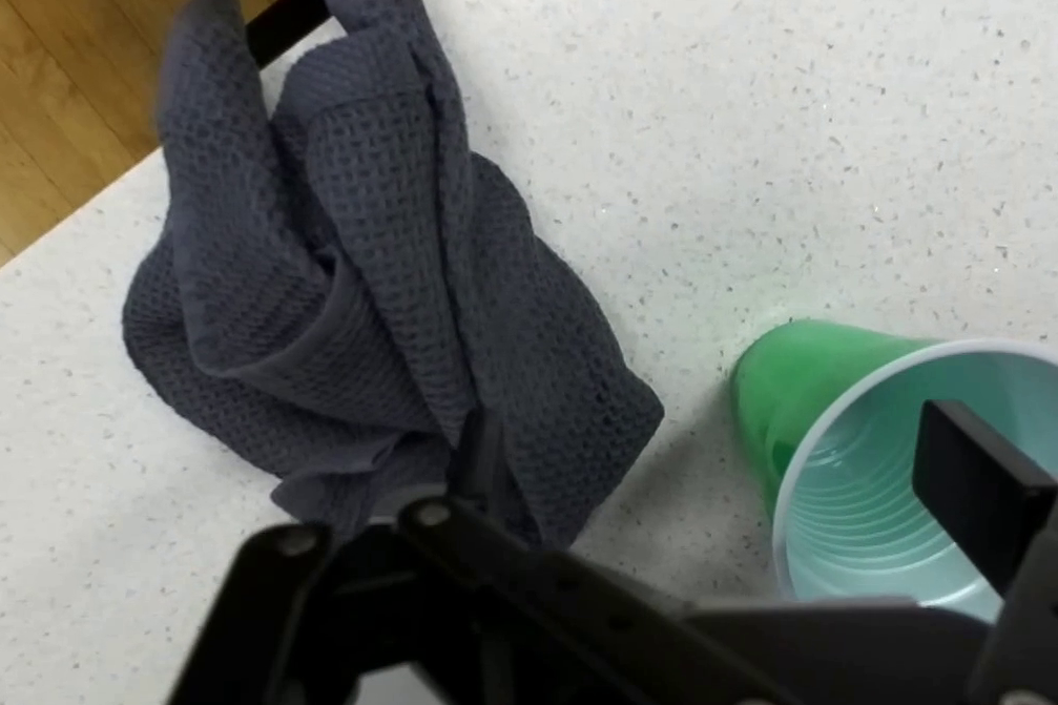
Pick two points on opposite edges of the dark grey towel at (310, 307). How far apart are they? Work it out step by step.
Actual size ≈ 14.5 cm
Edges: (159, 396), (516, 188)
Apparent size = √((516 - 159)² + (396 - 188)²) = 413 px
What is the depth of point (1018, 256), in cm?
29.0
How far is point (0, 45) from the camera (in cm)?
105.6
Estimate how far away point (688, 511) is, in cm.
30.9
